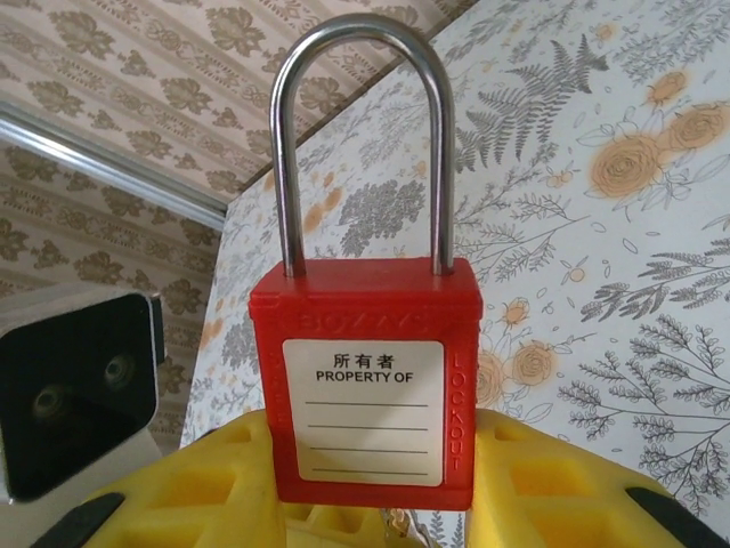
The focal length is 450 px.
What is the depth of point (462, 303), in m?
0.073
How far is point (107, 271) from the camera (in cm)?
71.3
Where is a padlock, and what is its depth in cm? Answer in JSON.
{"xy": [368, 341], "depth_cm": 7.5}
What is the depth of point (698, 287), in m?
0.236
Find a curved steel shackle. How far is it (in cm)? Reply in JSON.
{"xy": [350, 27], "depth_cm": 6.8}
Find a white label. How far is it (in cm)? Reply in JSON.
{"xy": [366, 396], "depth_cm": 7.9}
